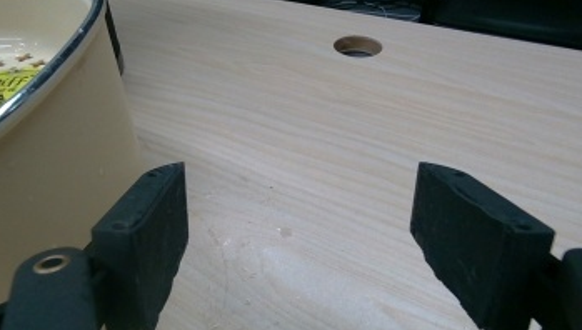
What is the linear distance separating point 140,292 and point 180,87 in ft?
0.94

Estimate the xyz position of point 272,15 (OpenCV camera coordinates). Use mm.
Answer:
(-23, -182, 438)

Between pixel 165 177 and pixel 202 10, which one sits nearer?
pixel 165 177

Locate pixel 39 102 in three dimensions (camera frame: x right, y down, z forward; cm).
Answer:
(-6.4, -1.6, 8.8)

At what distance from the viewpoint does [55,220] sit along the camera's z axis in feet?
0.34

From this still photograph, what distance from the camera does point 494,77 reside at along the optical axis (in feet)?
1.10

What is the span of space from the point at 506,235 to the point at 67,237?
0.12 meters

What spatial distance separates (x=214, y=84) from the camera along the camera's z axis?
0.33m

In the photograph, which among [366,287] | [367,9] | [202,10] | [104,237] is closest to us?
[104,237]

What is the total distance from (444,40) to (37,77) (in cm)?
39.0

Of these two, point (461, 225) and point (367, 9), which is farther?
point (367, 9)

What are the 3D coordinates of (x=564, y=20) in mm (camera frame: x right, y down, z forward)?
(665, -352, 919)

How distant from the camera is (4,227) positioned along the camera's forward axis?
0.291 feet

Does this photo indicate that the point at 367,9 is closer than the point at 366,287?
No

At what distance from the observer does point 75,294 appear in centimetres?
5.4

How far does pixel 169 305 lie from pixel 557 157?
268mm

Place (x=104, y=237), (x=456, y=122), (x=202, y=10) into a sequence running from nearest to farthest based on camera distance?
1. (x=104, y=237)
2. (x=456, y=122)
3. (x=202, y=10)

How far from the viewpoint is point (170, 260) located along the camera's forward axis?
83 millimetres

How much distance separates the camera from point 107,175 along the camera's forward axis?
0.412ft

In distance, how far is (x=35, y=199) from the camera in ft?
0.31

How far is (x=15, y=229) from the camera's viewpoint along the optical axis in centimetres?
9.2

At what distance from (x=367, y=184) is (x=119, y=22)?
374mm

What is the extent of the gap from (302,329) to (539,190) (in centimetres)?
17.5
